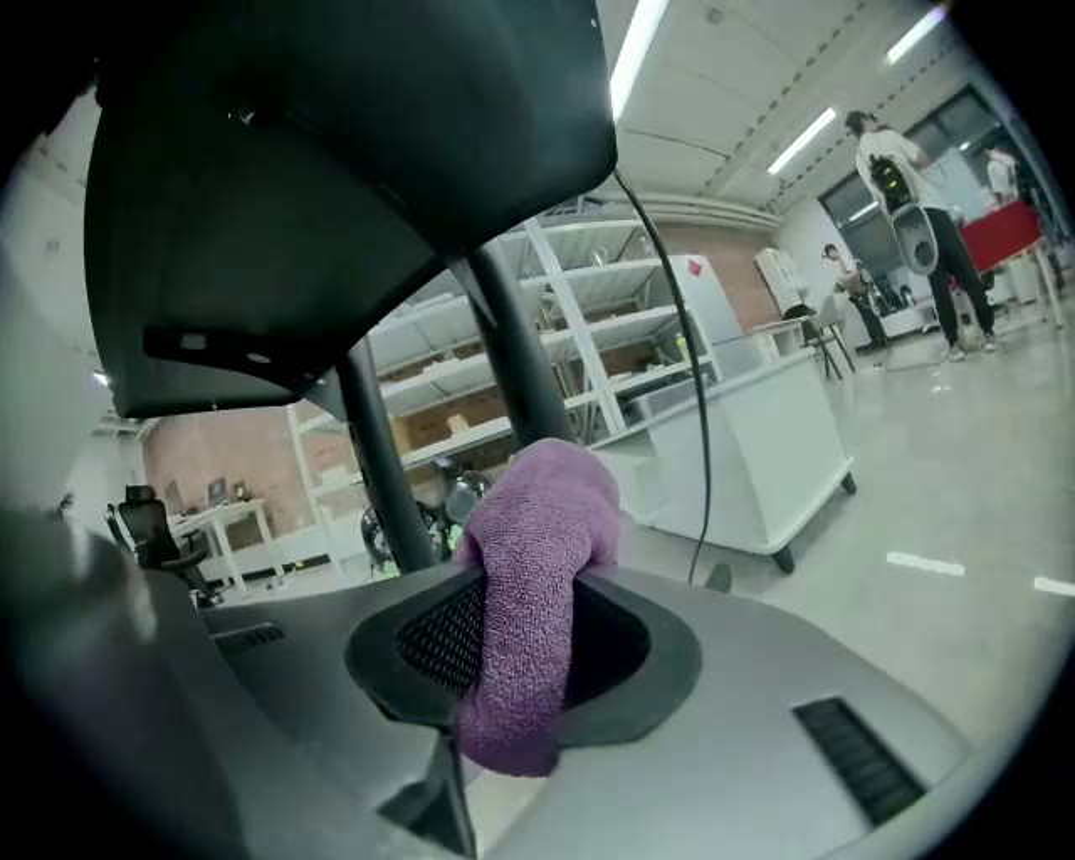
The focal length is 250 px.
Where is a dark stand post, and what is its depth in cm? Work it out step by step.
Position in the image: (513, 348)
Edge pixels: (488, 357), (537, 339)
Size in the image = sqrt((537 - 488)**2 + (357 - 339)**2) = 52 px
Actual size ~ 4.3 cm
Depth = focal length * actual size / size in the image = 250 * 4.3 / 52 = 20.7 cm
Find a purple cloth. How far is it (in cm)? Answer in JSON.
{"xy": [546, 521], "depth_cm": 9.0}
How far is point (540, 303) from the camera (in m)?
1.902
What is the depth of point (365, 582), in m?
1.165
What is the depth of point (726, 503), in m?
0.472
